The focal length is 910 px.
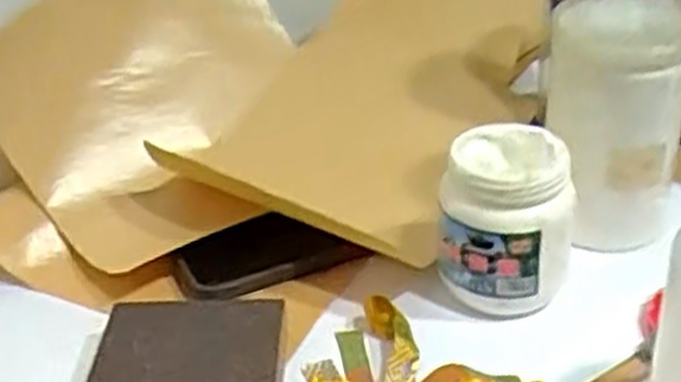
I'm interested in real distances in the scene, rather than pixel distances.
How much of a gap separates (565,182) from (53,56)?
46.1cm

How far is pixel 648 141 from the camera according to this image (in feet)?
1.758

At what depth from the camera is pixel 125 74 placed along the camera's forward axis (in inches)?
25.53

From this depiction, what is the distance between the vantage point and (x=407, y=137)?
0.769 m

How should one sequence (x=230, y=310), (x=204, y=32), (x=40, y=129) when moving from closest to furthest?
(x=230, y=310), (x=204, y=32), (x=40, y=129)

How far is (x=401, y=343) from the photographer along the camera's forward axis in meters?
0.487

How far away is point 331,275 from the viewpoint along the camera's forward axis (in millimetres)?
568

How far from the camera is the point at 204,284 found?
563 millimetres

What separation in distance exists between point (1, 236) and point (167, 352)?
0.173 metres

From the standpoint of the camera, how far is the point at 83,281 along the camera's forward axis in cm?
56.5

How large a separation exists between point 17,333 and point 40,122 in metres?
0.305

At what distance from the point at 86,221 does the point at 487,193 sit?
0.264m

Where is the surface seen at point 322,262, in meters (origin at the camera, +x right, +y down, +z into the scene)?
(-0.011, 0.045, 0.567)

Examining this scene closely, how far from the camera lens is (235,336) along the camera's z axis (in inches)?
18.89

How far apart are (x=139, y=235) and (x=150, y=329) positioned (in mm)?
102

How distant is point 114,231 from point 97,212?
0.016 metres

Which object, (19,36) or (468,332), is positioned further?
(19,36)

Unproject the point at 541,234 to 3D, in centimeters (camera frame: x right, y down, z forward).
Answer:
(10.8, 2.3, 48.6)

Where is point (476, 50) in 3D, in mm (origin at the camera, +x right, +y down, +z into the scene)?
(107, -111, 710)

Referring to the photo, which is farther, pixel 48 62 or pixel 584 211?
pixel 48 62

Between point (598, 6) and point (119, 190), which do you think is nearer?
point (598, 6)

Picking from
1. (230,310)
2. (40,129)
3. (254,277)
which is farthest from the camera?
(40,129)

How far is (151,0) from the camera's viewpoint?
2.176 ft
